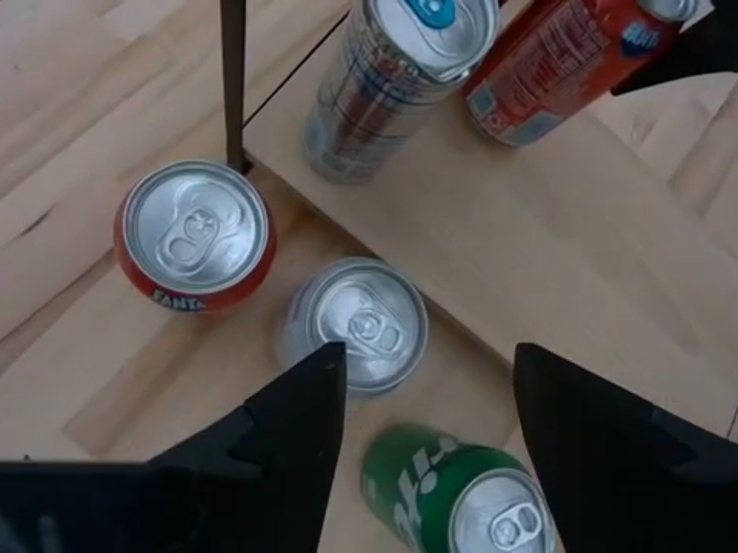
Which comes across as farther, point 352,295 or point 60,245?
point 60,245

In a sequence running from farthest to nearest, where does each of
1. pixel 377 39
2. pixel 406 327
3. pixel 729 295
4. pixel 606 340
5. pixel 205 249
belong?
1. pixel 729 295
2. pixel 606 340
3. pixel 406 327
4. pixel 205 249
5. pixel 377 39

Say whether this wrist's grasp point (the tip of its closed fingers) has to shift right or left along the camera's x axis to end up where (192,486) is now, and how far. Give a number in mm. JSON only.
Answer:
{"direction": "left", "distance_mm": 28}

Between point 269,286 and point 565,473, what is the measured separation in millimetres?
263

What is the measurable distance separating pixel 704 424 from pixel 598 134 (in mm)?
233

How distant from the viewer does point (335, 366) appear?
9.3cm

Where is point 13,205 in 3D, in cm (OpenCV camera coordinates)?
(-20.4, -4.1, 29.0)

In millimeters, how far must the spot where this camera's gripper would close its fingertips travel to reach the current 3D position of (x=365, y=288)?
112

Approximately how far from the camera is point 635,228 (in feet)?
1.204

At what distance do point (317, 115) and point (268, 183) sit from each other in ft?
0.290

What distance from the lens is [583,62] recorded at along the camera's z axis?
0.242 m

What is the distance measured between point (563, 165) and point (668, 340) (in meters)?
0.153

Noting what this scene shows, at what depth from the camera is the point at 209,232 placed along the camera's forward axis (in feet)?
0.660

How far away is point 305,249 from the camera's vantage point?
33.5 centimetres

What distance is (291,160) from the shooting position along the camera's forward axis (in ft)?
0.972

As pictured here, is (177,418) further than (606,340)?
No

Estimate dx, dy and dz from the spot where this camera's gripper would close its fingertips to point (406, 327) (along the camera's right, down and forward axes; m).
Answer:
(0.003, 0.003, 0.112)

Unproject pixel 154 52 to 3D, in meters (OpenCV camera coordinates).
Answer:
(-0.138, -0.145, 0.326)

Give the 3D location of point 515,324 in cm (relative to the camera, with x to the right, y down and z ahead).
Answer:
(9.7, 3.2, 32.5)

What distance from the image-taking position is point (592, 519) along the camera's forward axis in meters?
0.073

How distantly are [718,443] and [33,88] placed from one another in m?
0.368

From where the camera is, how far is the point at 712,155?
46.3 centimetres

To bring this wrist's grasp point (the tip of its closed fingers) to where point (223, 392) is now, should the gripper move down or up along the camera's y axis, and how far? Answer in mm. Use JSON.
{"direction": "down", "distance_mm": 51}

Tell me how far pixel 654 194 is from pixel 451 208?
17.8 cm

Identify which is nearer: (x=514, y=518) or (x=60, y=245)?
(x=514, y=518)

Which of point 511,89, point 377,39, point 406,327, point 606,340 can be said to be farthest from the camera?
point 606,340

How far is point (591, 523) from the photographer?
0.243 ft
